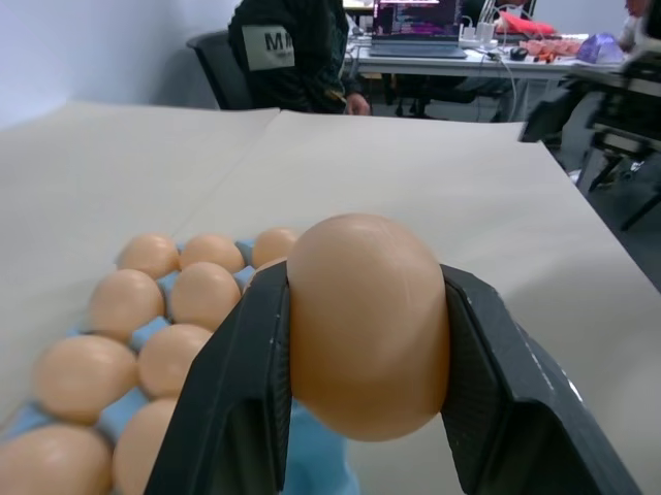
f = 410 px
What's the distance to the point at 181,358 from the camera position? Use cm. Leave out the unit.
18.5
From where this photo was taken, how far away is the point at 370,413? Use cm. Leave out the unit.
7.7
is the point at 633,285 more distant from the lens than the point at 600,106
Yes.
